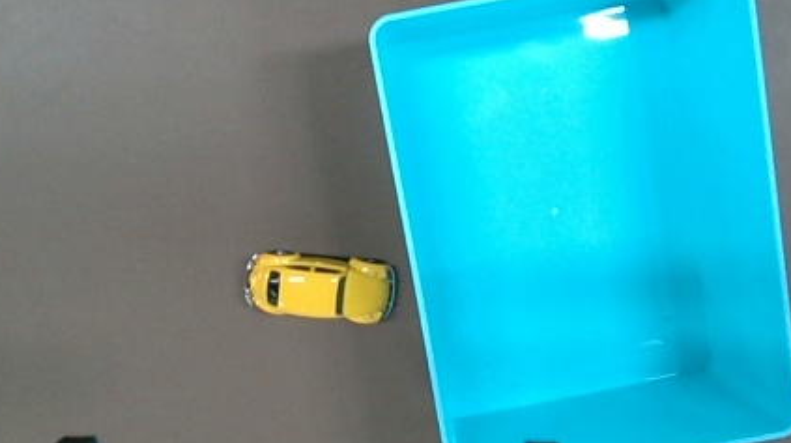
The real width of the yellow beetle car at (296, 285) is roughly 44 millimeters.
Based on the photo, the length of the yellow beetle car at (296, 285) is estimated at 113 millimeters.
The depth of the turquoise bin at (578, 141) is 553 millimeters.
